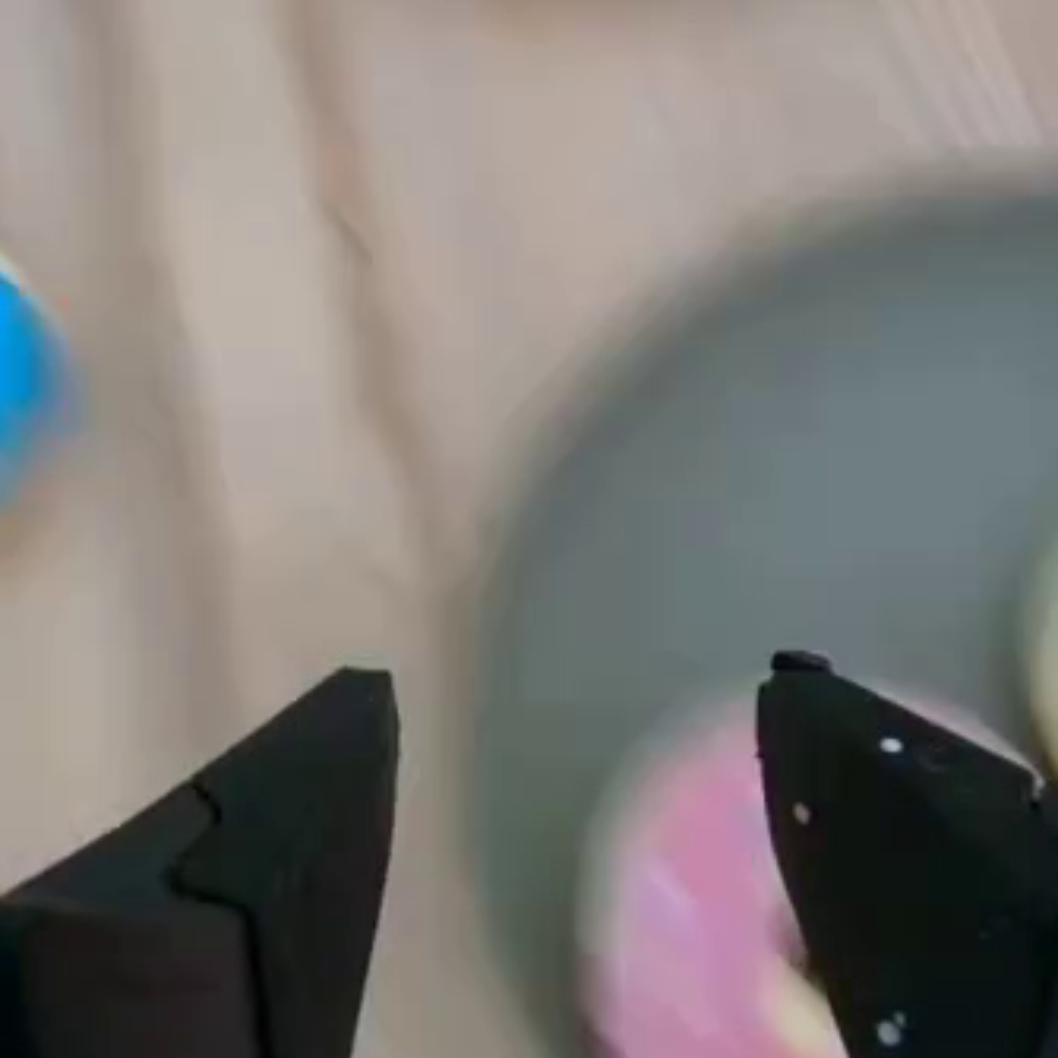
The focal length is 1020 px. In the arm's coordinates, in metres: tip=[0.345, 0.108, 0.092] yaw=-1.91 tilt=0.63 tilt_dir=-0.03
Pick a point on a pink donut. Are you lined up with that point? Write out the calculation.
Pink donut: pixel (693, 923)
Going straight down, the gripper lands at: (641, 721)
Offset right in the image ≈ 0.008 m
Offset up in the image ≈ -0.033 m
Image right, in the arm's axes = (cos(yaw), sin(yaw)) = (cos(-1.91), sin(-1.91)) = (-0.333, -0.943)
Image up, in the arm's axes = (-sin(yaw), cos(yaw)) = (0.943, -0.333)
Move = offset right × image right + offset up × image up = 0.008 × (-0.333, -0.943) + (-0.033) × (0.943, -0.333) = (-0.034, 0.003) m
Target = tip + move = (0.345, 0.108) + (-0.034, 0.003) = (0.311, 0.111) m
Distance to move = √((-0.034)² + 0.003²) = 0.034 m
Lined up (within 0.02 m)? 0.034 ≥ 0.02, so no
